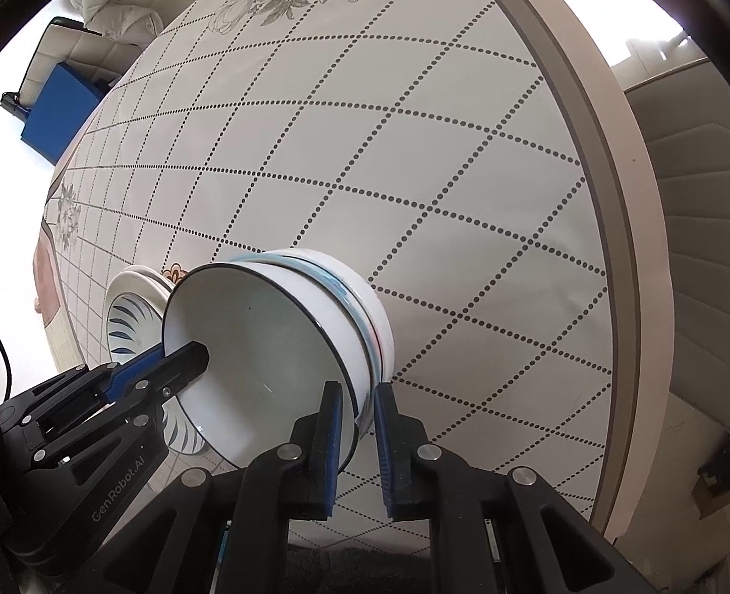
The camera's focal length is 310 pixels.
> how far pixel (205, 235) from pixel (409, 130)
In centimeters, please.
18.4 centimeters
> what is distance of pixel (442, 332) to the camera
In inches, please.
7.6 inches
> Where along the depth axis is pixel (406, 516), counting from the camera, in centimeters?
6.3 centimeters
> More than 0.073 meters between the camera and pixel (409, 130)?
Yes
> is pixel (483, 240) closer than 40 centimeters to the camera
Yes
